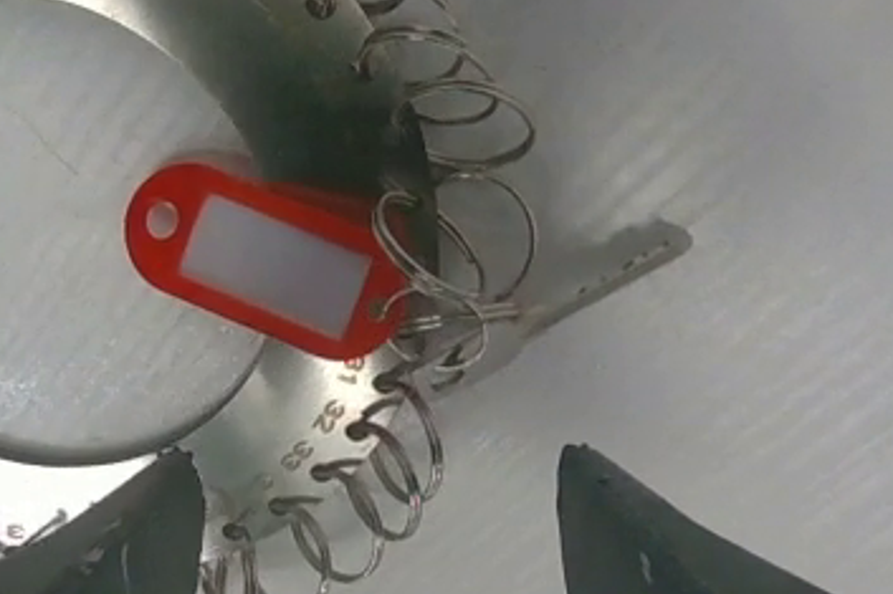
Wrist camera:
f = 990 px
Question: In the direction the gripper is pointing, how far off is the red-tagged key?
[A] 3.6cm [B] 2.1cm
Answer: A

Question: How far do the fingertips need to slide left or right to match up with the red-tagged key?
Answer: 1.5cm left

